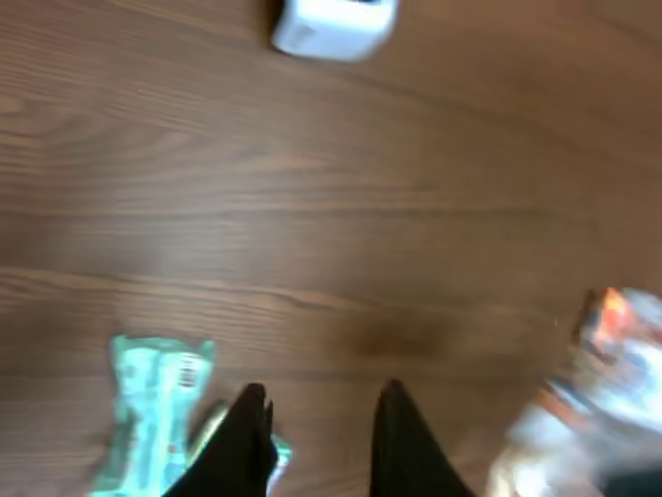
<question>how far the spot at pixel (595, 271) from the spot at pixel (577, 124)
[1] 14.6 in
[2] 7.3 in
[3] 29.4 in</question>
<answer>[2]</answer>
<question>Where along the depth axis is the spot at pixel (440, 40), counting from the camera?
[1] 18.9 in
[2] 74.6 in
[3] 148.4 in
[4] 37.5 in</question>
<answer>[1]</answer>
<question>The spot at pixel (26, 430) is how far from the scanner @ (334, 26)?
[1] 15.3 in
[2] 10.0 in
[3] 6.6 in</question>
<answer>[1]</answer>
<question>Is the scanner @ (334, 26) at less than 7 in from the camera?
[1] Yes
[2] No</question>
<answer>[2]</answer>
<question>Out of the spot at pixel (26, 430) and the spot at pixel (577, 124), which is closer in?
[1] the spot at pixel (577, 124)
[2] the spot at pixel (26, 430)</question>
<answer>[2]</answer>
<question>Order the spot at pixel (564, 21) and the spot at pixel (356, 405) by distance to the camera: which is closest?
[1] the spot at pixel (564, 21)
[2] the spot at pixel (356, 405)</question>
<answer>[2]</answer>
